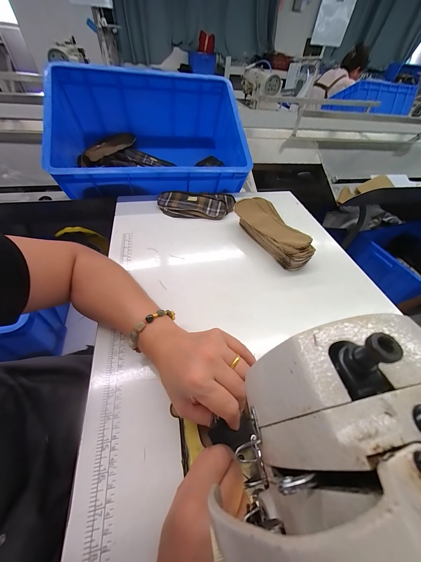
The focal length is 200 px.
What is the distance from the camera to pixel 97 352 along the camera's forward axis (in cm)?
28.7

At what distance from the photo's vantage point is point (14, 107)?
0.649 m

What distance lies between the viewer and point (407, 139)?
3.317ft

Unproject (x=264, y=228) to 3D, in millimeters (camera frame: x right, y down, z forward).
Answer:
(122, -117, 445)

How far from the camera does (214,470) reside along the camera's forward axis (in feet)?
0.542

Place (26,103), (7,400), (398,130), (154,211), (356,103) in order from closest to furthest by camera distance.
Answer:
1. (7,400)
2. (154,211)
3. (26,103)
4. (398,130)
5. (356,103)

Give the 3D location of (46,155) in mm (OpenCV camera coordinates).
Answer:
(-391, -299, 474)

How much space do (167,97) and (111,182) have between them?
37.2 centimetres

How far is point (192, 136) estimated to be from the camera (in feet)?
2.521

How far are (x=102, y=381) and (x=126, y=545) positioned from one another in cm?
15.2

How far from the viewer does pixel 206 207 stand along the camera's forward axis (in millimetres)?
522

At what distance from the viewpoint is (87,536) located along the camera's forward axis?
183 mm

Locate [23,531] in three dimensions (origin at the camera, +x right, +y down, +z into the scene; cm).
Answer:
(-23.7, 31.7, 25.1)

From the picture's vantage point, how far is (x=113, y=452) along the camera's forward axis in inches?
8.69

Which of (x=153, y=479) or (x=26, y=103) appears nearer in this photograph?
(x=153, y=479)

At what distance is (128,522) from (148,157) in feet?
2.758

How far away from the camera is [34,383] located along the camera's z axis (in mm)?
393

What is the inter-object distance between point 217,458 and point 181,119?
91.4 centimetres

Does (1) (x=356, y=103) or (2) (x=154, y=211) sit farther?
(1) (x=356, y=103)

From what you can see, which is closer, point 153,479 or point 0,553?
point 153,479

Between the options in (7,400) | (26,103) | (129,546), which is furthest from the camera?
(26,103)

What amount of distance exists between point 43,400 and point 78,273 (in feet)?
0.884

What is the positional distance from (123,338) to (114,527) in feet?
0.626
